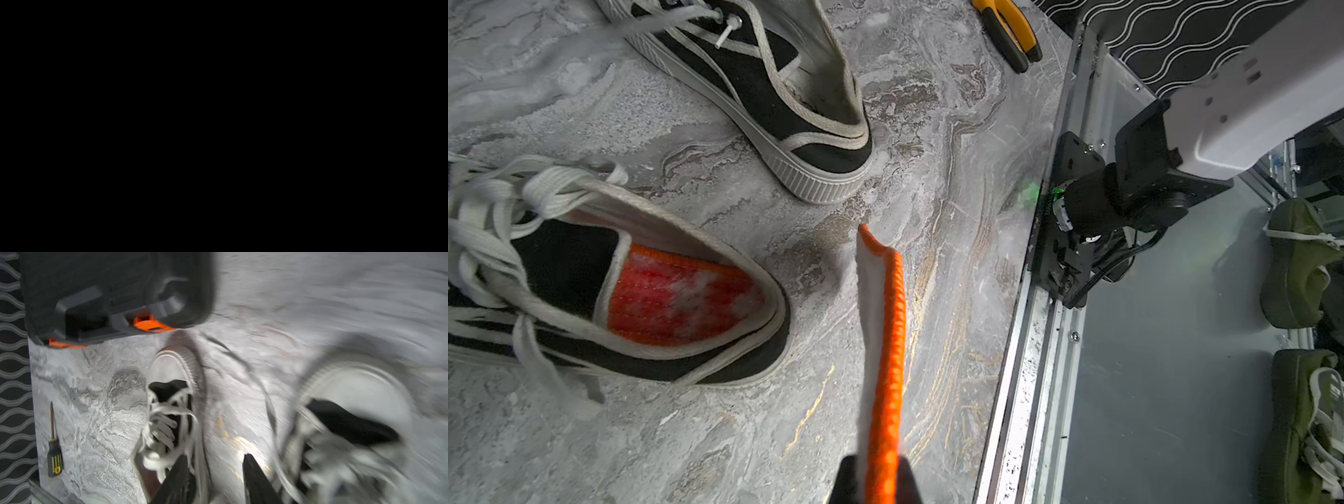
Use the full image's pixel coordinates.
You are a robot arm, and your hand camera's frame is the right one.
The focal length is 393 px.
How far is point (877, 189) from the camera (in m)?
0.350
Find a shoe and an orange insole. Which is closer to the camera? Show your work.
Shoe: at (527, 266), depth ~ 18.1 cm
Orange insole: at (680, 302), depth ~ 23.4 cm
Comparison: 18.1 < 23.4
Answer: shoe
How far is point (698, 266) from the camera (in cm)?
23.6
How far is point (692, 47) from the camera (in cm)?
28.2
